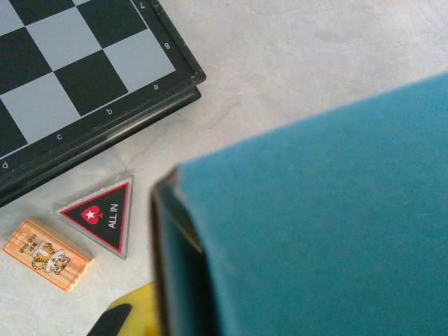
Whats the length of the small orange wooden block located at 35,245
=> Roughly 5.9 centimetres at its longest.
